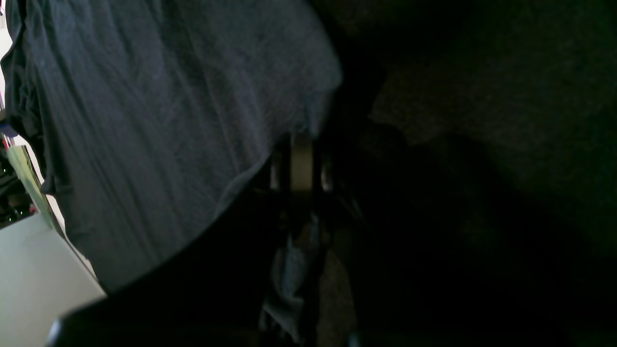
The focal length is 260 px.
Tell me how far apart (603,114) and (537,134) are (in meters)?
0.014

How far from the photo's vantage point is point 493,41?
0.071m

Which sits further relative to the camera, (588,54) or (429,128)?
(429,128)

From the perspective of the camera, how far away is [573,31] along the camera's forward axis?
0.062m

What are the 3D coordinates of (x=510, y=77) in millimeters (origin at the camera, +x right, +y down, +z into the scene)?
(55, -27, 72)

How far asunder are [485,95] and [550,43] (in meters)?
0.018

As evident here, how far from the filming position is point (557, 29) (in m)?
0.063

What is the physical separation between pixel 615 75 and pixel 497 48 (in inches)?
1.03

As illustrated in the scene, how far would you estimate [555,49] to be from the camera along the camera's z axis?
0.213 ft

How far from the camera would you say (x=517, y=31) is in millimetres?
68

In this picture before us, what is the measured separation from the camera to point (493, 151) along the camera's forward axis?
0.081 metres

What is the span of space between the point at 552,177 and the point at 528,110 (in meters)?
0.021

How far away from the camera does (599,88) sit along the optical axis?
6.3 cm

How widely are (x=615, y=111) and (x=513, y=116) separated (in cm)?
2.1

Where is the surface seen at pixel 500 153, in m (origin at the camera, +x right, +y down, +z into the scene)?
(0.058, -0.006, 0.080)

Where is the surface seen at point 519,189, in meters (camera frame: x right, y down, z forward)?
(0.065, 0.005, 0.081)

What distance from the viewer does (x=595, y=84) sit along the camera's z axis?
0.064 meters

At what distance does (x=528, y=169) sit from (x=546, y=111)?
0.017m

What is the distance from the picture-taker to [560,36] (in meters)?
0.064
